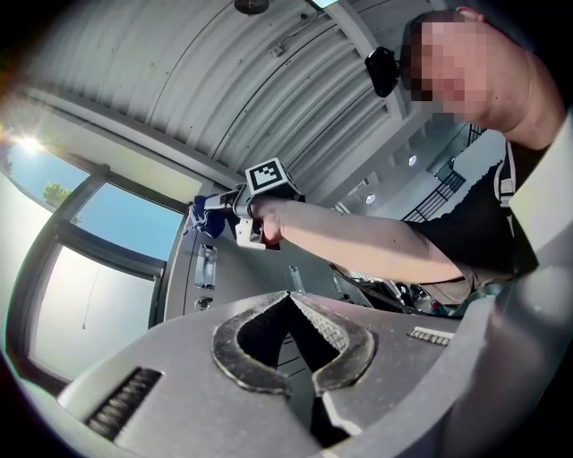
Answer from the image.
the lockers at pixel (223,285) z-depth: 26.2cm
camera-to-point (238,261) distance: 33.1cm
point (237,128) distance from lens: 103.4cm
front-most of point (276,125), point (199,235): Point (199,235)
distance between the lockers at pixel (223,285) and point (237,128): 133.2cm
